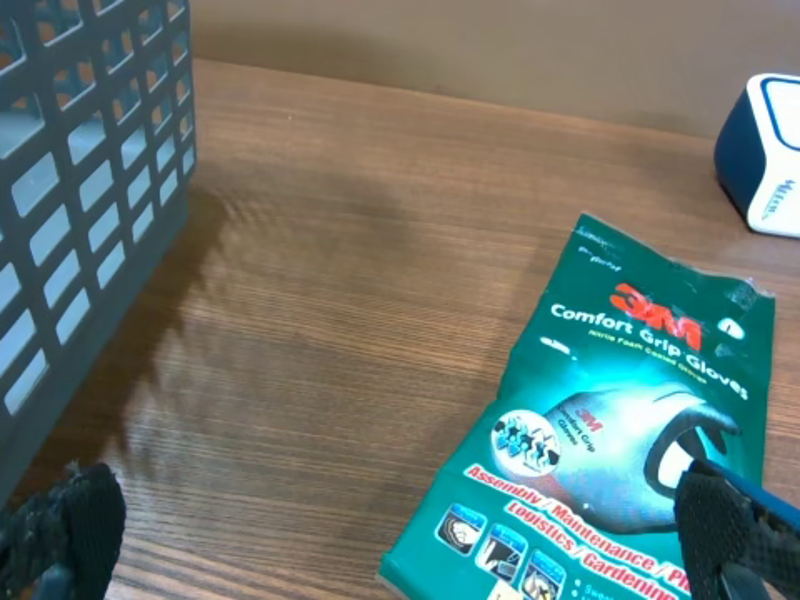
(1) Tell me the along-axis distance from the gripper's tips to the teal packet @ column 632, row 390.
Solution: 15.4 centimetres
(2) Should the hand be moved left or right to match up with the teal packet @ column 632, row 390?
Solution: right
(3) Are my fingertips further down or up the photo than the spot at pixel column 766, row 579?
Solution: up
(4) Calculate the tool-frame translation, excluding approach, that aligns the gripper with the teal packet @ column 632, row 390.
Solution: 11.6 centimetres right and 8.8 centimetres down
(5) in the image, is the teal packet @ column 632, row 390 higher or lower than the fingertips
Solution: higher
